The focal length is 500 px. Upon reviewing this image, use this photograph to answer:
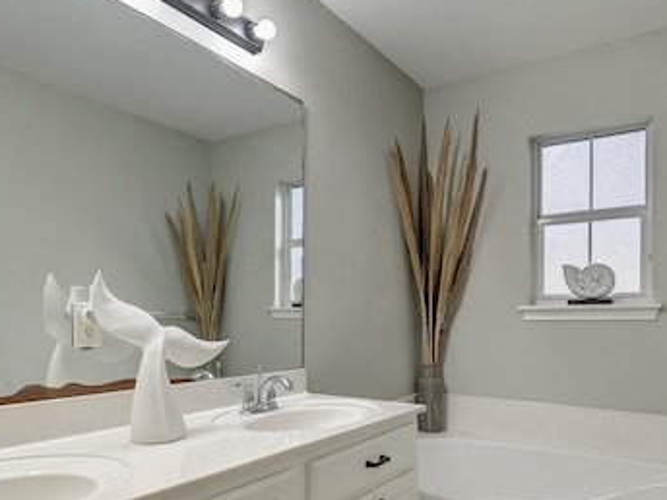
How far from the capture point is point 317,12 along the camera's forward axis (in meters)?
2.33

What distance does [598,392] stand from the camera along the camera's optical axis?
222 cm

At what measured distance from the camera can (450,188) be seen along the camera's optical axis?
2.80 meters

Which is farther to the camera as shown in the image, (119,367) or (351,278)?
(351,278)

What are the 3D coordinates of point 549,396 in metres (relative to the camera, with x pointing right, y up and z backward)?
(1.10, -0.75, -2.35)

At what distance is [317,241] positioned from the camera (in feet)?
7.05

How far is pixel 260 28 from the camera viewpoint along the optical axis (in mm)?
1967

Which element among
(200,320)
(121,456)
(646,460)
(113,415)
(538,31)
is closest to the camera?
(121,456)

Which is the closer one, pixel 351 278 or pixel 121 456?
pixel 121 456

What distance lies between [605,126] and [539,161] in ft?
1.14

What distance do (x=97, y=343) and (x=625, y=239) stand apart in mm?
2285

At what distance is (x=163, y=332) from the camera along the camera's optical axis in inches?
53.9

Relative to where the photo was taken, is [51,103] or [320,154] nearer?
[51,103]

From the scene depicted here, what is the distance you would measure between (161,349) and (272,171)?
90 centimetres

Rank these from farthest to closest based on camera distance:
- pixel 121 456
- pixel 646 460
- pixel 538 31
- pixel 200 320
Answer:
1. pixel 538 31
2. pixel 646 460
3. pixel 200 320
4. pixel 121 456

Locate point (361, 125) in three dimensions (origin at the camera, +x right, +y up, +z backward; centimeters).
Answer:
(15, 56, -249)

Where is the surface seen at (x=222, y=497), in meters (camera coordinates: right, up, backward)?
(-0.23, -0.51, -0.99)

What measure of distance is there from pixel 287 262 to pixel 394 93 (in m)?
1.25

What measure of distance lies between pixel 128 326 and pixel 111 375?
17cm

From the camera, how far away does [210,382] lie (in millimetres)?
1675

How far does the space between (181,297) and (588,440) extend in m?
1.95

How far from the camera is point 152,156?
1645 millimetres

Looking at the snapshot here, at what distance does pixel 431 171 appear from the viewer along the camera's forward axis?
2934mm
